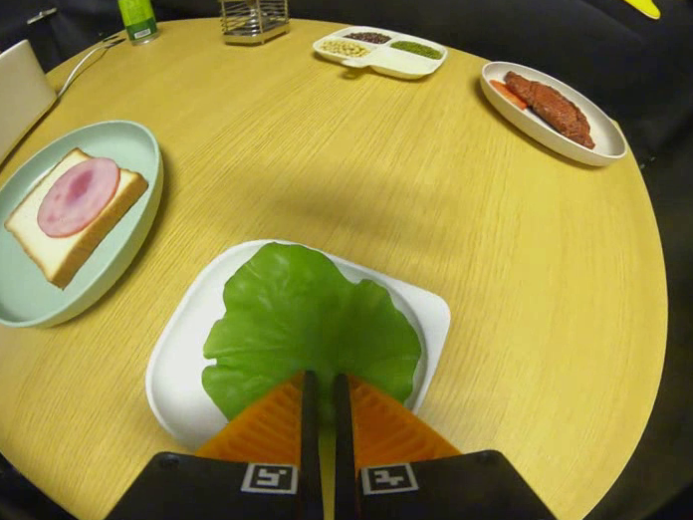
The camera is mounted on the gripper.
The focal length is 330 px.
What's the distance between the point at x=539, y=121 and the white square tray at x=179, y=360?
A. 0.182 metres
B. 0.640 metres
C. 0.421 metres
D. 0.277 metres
C

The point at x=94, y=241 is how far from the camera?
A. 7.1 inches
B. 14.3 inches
A

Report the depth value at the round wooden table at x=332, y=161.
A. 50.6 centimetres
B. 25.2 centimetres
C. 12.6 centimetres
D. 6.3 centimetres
B

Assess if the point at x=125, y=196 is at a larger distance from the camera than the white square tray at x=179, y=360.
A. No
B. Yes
B

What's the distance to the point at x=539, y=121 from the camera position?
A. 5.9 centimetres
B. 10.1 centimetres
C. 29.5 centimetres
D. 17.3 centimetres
C

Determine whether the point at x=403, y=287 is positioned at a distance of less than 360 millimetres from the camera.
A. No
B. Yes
B

